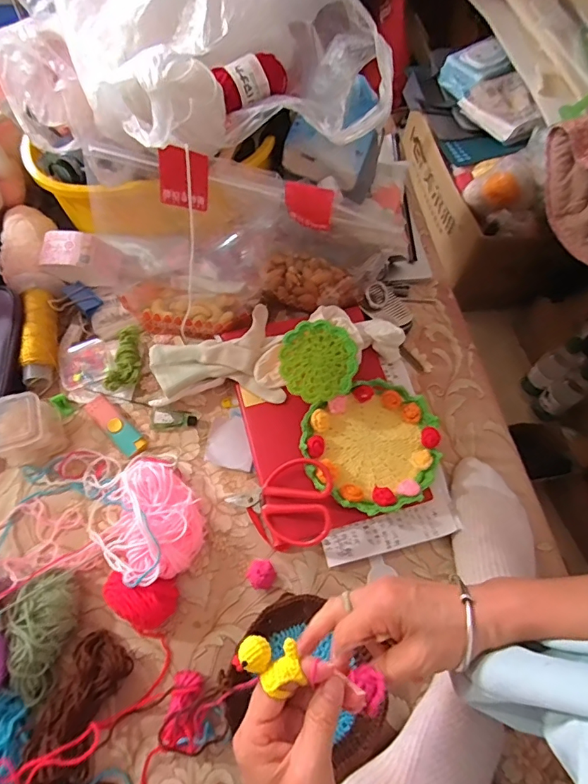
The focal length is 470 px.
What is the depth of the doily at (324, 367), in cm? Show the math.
Edges: (319, 319), (319, 405)
Real size ≈ 8.8 cm
Size in the image = 405 - 319 = 86 px
Distance = focal length · real size / size in the image = 470 · 8.8 / 86 = 48.1 cm
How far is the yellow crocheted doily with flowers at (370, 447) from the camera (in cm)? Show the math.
Edges: (299, 442), (440, 442)
Real size ≈ 15.1 cm
Size in the image = 440 - 299 = 141 px
Distance = focal length · real size / size in the image = 470 · 15.1 / 141 = 50.3 cm
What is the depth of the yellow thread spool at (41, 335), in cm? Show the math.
Edges: (43, 289), (37, 394)
Real size ≈ 11.8 cm
Size in the image = √((43 - 37)² + (394 - 289)²) = 105 px
Distance = focal length · real size / size in the image = 470 · 11.8 / 105 = 52.8 cm
